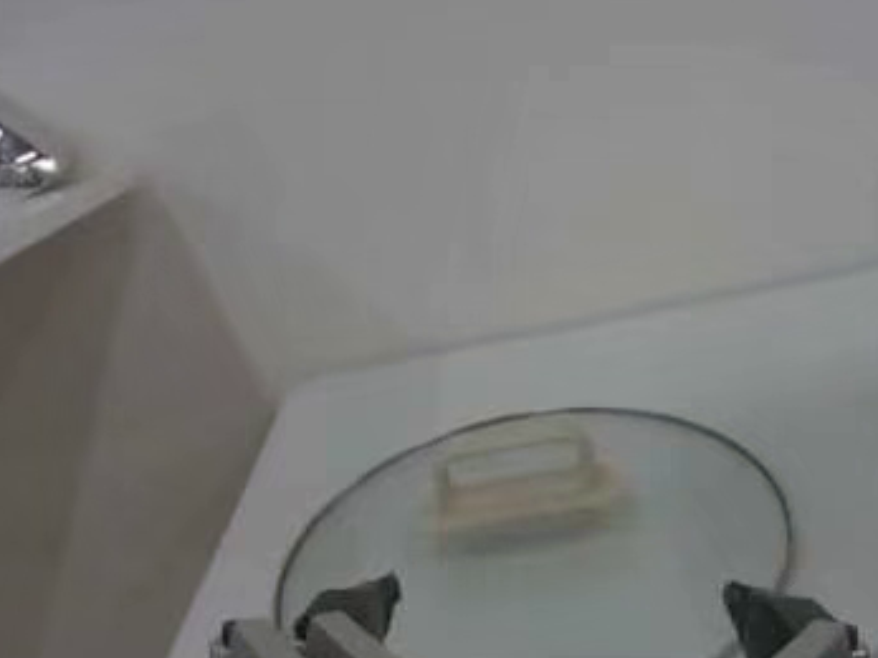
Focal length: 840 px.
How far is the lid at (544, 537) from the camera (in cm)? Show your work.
Real size ≈ 28.2 cm
Edge pixels: (304, 532), (789, 544)
Apparent size = √((789 - 304)² + (544 - 532)²) = 485 px
Distance from the camera = focal length · real size / apparent size = 840 · 28.2 / 485 = 48.8 cm
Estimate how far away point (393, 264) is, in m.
0.69
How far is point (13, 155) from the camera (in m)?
0.57
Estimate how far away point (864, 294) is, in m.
0.67
